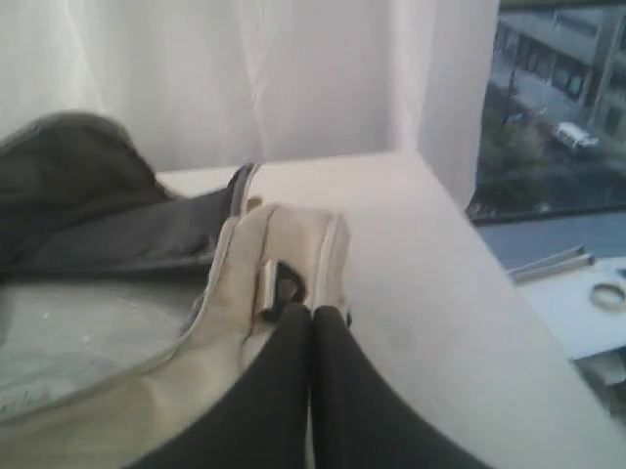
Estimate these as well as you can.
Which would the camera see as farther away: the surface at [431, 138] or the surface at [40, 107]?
the surface at [431, 138]
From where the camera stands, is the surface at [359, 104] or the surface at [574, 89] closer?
the surface at [359, 104]
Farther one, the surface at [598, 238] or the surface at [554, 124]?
the surface at [554, 124]
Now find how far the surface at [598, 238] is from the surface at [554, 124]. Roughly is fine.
99 centimeters
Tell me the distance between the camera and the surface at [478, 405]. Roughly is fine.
41 centimeters
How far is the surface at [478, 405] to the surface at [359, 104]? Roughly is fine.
59 centimeters
